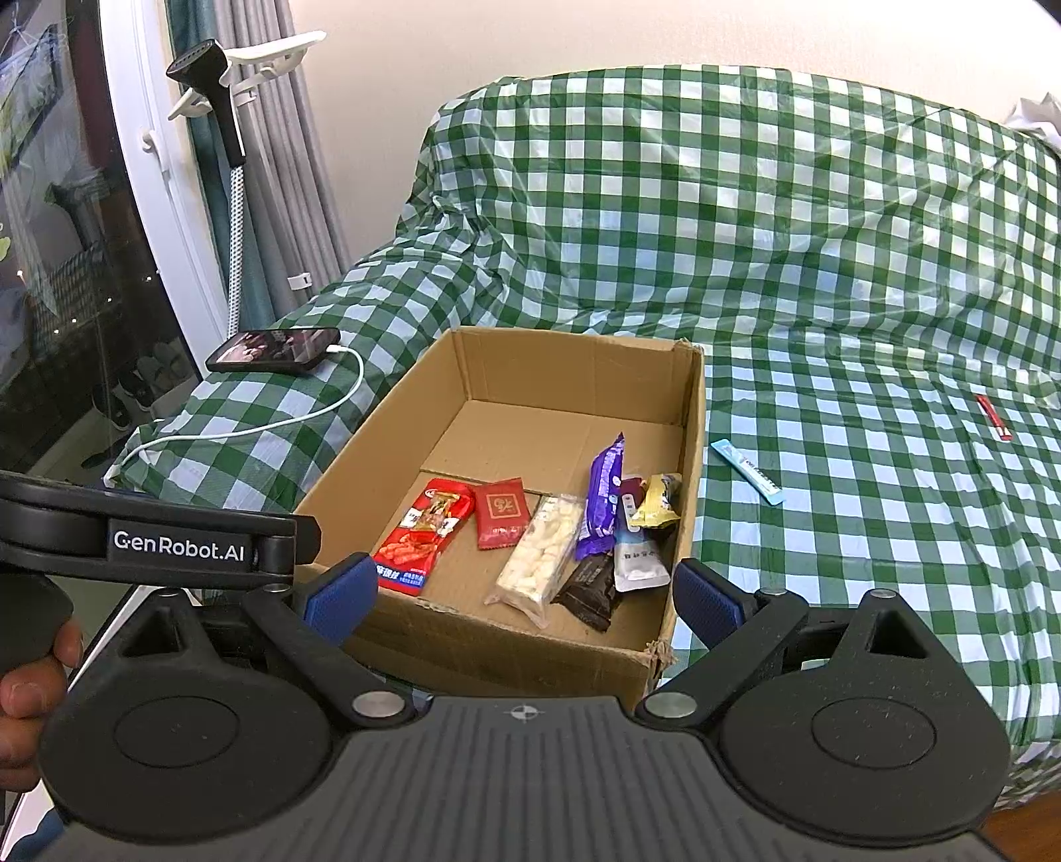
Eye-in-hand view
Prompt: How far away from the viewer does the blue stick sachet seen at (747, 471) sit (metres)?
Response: 0.498 m

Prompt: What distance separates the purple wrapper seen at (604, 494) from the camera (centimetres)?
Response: 41.4 cm

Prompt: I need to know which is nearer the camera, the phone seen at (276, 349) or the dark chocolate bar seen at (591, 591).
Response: The dark chocolate bar

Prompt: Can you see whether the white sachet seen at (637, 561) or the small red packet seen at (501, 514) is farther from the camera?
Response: The small red packet

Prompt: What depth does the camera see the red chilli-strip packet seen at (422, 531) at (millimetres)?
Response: 426 mm

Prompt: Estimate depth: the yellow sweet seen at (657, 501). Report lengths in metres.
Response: 0.374 m

